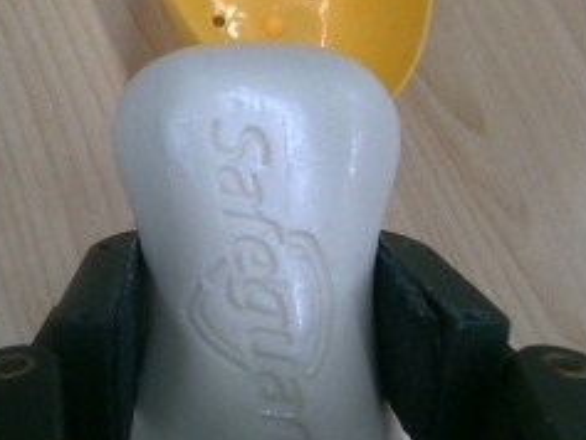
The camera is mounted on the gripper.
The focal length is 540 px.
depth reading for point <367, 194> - 9cm
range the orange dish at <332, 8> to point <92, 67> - 8cm
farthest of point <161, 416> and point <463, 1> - point <463, 1>
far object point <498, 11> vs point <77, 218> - point <498, 11>
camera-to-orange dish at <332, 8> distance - 18cm
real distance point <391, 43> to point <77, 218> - 11cm
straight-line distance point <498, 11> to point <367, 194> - 17cm
